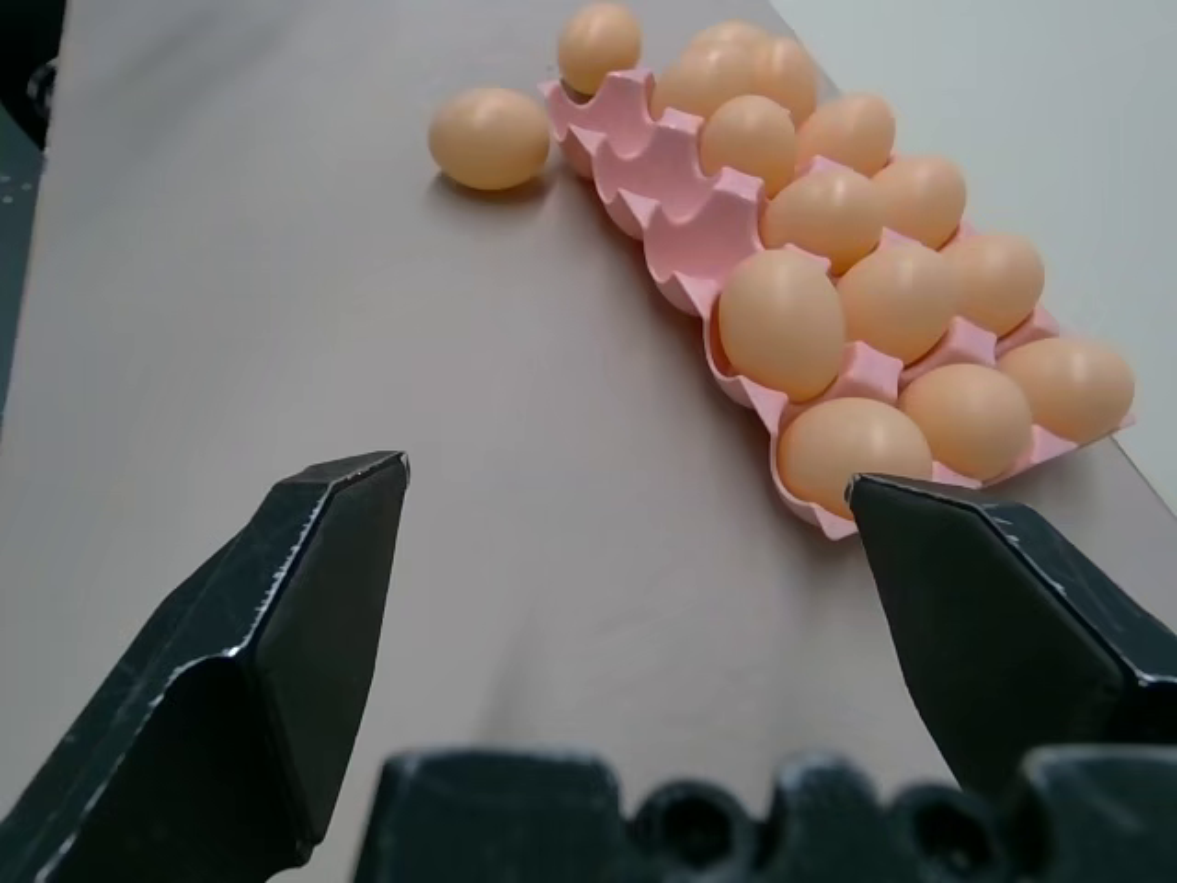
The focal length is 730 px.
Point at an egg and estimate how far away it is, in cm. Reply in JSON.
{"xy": [1076, 385], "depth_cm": 23.9}
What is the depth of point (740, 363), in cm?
23.1
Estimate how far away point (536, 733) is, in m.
0.18
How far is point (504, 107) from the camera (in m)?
0.28
